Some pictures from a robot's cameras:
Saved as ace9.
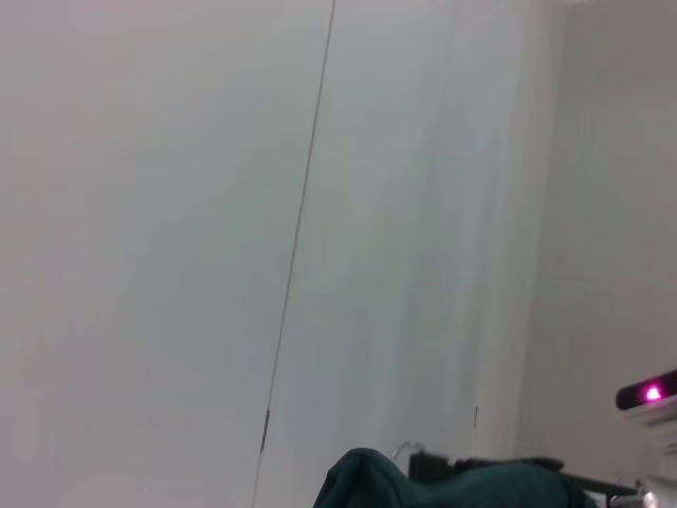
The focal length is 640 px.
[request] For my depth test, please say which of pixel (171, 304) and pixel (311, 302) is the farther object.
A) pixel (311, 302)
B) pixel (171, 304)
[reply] A) pixel (311, 302)
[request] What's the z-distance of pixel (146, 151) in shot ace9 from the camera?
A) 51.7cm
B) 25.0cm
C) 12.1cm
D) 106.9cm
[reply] A) 51.7cm
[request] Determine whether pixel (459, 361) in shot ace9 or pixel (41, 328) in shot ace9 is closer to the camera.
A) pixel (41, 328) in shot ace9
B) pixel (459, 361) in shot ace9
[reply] A) pixel (41, 328) in shot ace9
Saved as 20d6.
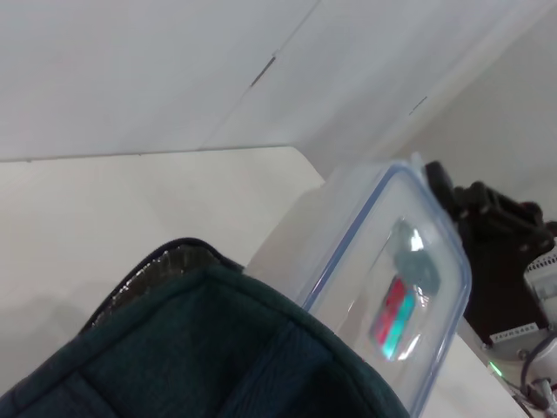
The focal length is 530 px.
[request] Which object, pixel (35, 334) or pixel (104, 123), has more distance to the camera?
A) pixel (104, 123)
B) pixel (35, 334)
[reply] A) pixel (104, 123)
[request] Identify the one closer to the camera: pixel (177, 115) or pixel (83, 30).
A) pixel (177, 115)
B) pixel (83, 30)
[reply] B) pixel (83, 30)
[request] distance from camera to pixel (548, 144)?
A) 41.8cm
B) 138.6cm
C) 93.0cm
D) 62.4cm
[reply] B) 138.6cm
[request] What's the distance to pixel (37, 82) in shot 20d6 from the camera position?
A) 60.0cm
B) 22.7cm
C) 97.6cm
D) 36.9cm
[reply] D) 36.9cm
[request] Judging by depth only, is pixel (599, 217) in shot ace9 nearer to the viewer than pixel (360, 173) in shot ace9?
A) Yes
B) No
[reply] B) No
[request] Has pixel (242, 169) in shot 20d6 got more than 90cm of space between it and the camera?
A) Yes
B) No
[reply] B) No
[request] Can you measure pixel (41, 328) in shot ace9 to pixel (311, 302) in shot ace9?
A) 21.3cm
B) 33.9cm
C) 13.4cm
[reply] B) 33.9cm
